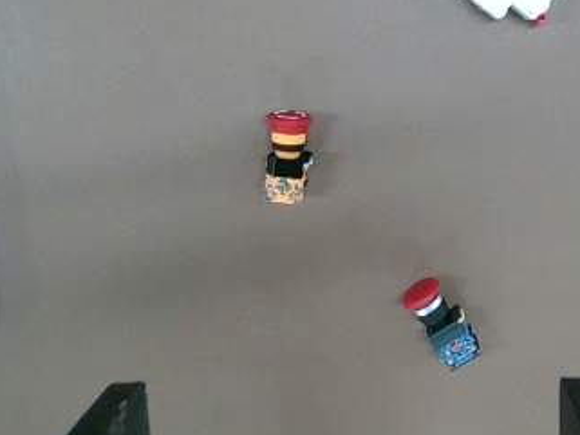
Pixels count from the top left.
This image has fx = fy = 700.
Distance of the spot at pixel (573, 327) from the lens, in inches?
24.7
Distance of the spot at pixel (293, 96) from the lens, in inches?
24.3
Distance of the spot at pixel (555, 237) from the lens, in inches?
23.9
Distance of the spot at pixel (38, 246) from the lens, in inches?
27.4
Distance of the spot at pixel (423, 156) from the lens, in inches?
24.0
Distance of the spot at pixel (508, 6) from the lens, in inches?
20.9
